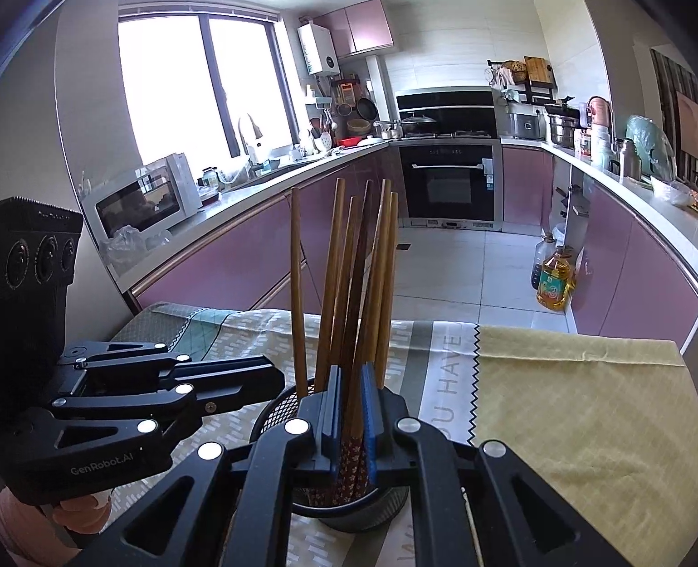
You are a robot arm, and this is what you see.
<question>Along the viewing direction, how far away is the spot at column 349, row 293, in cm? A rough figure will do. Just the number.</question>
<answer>16</answer>
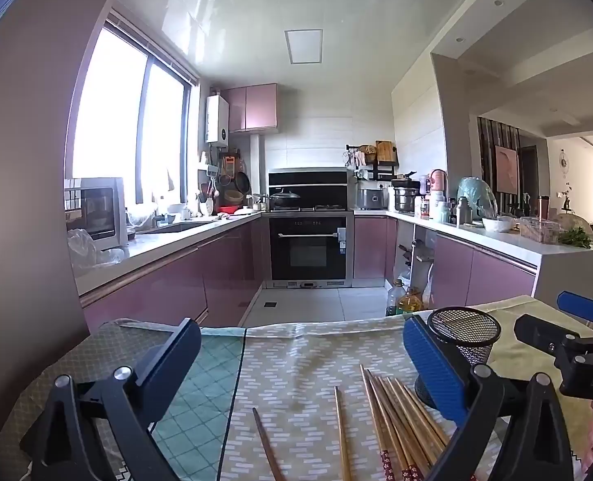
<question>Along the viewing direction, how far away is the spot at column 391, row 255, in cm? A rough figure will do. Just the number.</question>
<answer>234</answer>
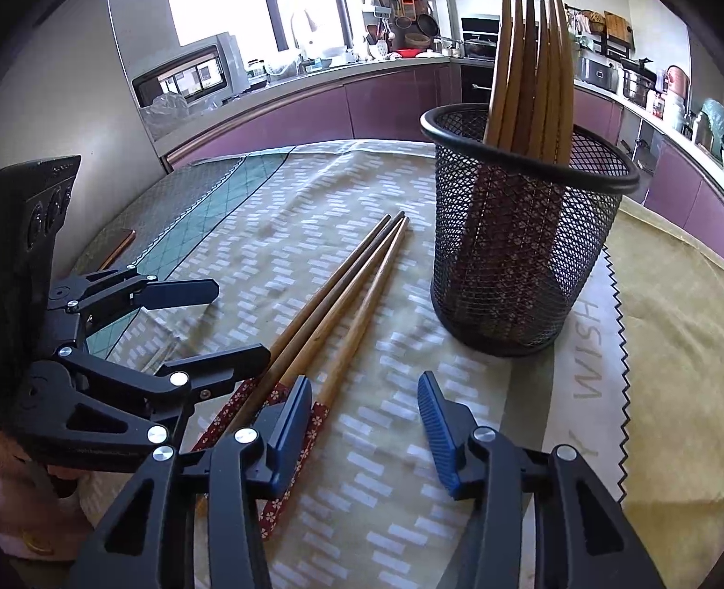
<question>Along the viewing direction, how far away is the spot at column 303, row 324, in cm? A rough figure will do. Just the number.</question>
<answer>15</answer>
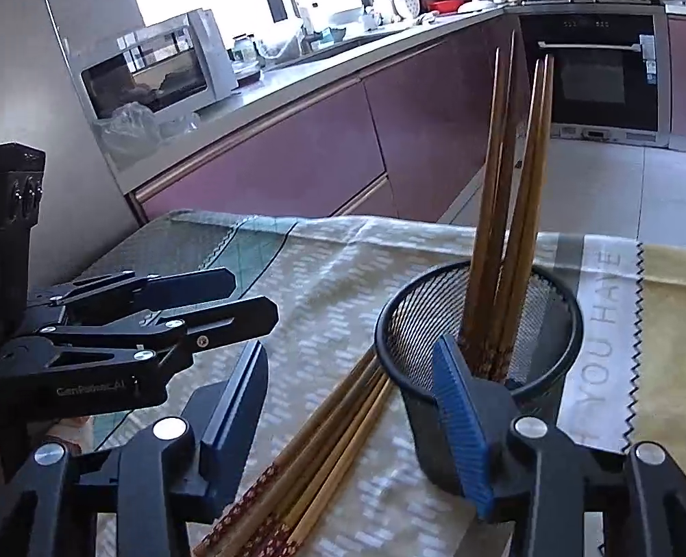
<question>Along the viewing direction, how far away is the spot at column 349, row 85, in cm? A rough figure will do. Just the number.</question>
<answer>108</answer>
